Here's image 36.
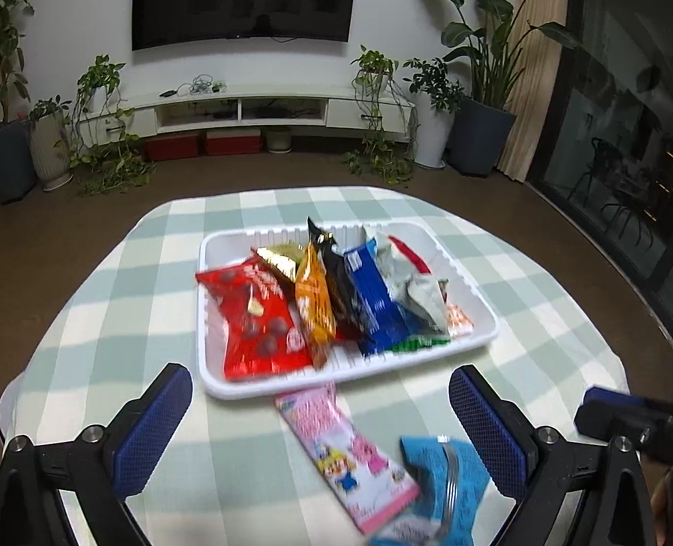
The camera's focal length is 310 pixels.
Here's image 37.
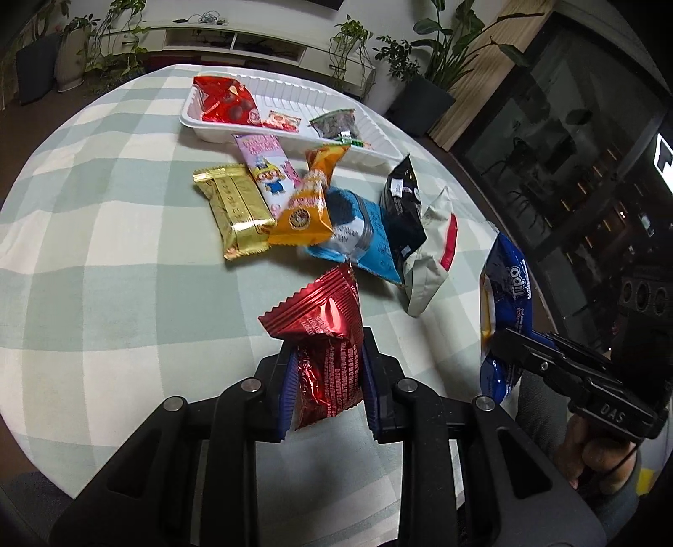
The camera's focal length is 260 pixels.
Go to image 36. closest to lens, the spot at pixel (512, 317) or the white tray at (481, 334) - The white tray at (481, 334)
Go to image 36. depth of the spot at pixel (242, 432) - 20 centimetres
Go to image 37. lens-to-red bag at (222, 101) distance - 21 centimetres
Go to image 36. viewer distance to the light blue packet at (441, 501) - 15 centimetres
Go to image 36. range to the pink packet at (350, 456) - 18 centimetres
